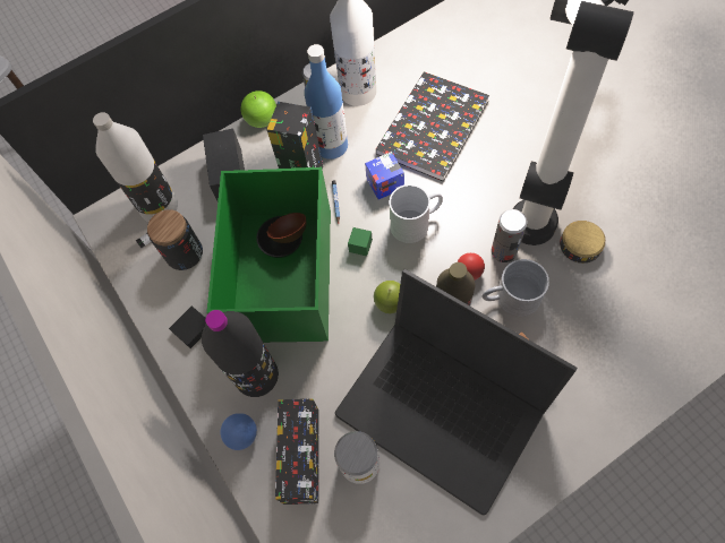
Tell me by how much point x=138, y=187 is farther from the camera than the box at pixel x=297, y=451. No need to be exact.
19cm
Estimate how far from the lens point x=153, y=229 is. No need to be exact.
131cm
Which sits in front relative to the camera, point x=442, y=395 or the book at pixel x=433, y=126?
point x=442, y=395
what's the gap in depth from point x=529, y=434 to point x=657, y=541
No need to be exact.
77cm
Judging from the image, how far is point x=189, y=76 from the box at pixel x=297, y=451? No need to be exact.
87cm
